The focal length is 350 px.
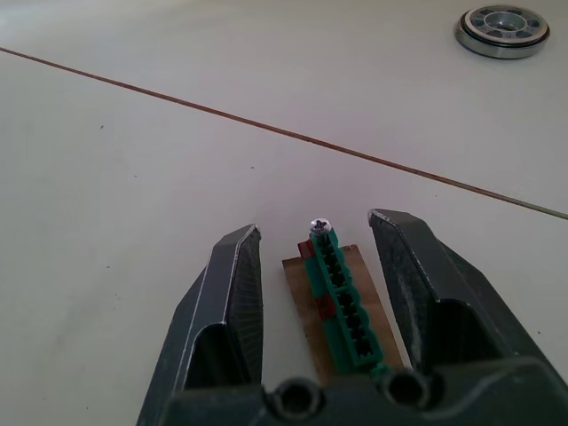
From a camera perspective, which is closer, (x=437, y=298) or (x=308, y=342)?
(x=437, y=298)

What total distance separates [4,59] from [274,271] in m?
0.24

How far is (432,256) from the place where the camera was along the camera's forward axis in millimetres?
70

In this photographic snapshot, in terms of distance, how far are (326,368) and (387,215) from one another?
51 mm

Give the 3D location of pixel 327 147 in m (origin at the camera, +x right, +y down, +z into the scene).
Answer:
(0.021, -0.030, 0.163)

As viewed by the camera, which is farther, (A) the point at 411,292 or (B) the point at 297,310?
(B) the point at 297,310

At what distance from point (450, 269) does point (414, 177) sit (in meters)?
0.09

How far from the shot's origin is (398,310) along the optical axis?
0.09 m

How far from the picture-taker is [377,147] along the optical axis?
0.16m

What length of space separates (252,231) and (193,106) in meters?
0.10

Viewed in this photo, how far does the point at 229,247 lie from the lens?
9.1cm

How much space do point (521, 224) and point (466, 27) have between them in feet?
0.48

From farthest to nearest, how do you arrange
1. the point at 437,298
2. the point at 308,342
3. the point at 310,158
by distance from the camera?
the point at 310,158, the point at 308,342, the point at 437,298

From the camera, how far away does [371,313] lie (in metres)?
0.11

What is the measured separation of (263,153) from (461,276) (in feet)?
0.38

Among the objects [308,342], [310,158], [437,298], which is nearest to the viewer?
[437,298]

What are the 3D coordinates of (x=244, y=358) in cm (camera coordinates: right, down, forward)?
(-0.8, 2.8, 6.7)

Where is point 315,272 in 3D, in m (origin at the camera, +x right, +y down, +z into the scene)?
(0.010, 0.019, 0.111)

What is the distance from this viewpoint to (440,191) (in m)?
0.15

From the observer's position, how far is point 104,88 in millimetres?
201

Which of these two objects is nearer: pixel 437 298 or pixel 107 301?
pixel 437 298

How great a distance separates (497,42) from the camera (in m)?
0.20

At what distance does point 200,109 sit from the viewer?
0.18m
